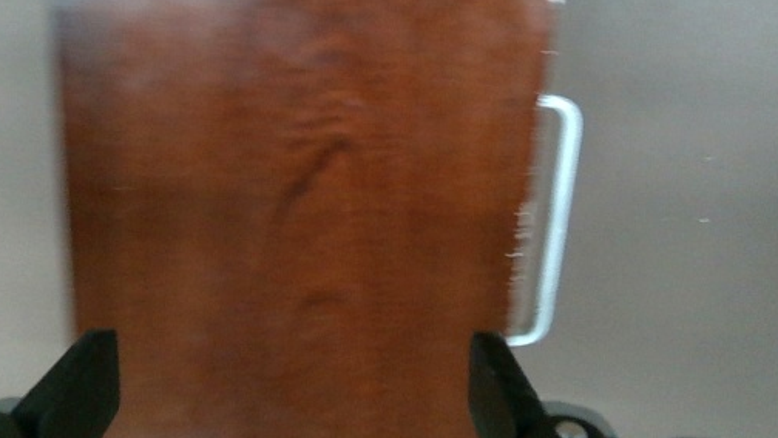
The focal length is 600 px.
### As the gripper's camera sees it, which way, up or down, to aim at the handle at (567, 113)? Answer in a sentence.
In the camera picture, the jaws need to travel toward the handle by going up.

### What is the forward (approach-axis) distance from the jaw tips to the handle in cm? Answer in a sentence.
Counting only the direction the gripper points, the handle is ahead of the jaw tips by 34.6cm.

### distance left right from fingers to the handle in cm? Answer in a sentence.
In the left-right direction, the handle is displaced from the claw by 20.9cm to the right.

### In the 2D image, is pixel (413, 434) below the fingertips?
Yes.

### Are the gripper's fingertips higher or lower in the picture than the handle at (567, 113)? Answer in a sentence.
In the picture, the gripper's fingertips appear lower than the handle at (567, 113).

